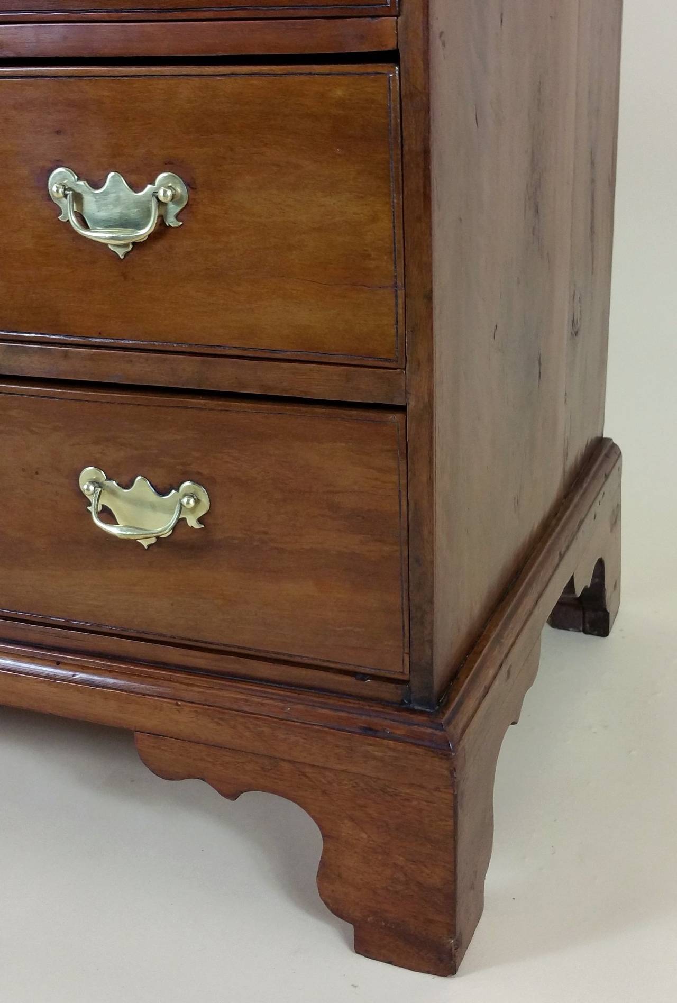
For this image, determine the depth of the brass drawer handle near [116, 207]. (Unit: centimeters) Answer in a sentence. I'd say 121 cm.
Determine the distance from the brass drawer handle near [116, 207] to point [401, 20]. (Unit: centimeters) Answer in a sentence. That's roughly 24 cm.
What's the camera depth reading for point [67, 826] in centimeters? Answer in a sentence. Point [67, 826] sits about 148 cm away.
Need depth of point [401, 20] from the camera. (Unit: centimeters) Tell me briefly. 111 cm, roughly.
